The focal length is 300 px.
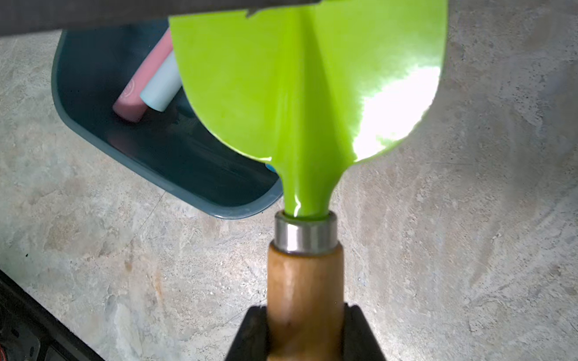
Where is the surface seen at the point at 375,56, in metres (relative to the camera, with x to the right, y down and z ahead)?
(0.018, -0.024, 0.059)

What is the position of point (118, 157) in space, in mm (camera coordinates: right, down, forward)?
(-125, -17, 221)

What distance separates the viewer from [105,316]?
323 millimetres

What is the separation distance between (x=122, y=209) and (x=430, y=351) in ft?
0.996

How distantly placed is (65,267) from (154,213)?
13.8cm

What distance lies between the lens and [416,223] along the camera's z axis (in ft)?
0.703

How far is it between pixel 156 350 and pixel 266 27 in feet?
1.056

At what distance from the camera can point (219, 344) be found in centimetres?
27.5

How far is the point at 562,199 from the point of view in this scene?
7.24 inches

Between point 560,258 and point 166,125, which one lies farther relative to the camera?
point 166,125

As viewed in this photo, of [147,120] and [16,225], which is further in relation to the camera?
[16,225]

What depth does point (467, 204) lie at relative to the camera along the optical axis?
202mm

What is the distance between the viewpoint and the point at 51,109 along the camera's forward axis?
35.9cm

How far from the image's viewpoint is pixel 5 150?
1.266ft

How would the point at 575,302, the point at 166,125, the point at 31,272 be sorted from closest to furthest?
the point at 575,302 → the point at 166,125 → the point at 31,272

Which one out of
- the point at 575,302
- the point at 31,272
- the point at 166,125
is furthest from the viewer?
the point at 31,272

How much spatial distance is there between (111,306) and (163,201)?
12.0 centimetres

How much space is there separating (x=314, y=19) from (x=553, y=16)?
0.220 m

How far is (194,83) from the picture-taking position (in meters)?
0.077

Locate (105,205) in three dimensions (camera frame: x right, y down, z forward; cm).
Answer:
(-19.5, 2.4, 32.5)

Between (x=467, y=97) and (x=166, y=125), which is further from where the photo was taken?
(x=166, y=125)

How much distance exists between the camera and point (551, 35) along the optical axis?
0.183 meters

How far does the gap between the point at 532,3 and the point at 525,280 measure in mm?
172
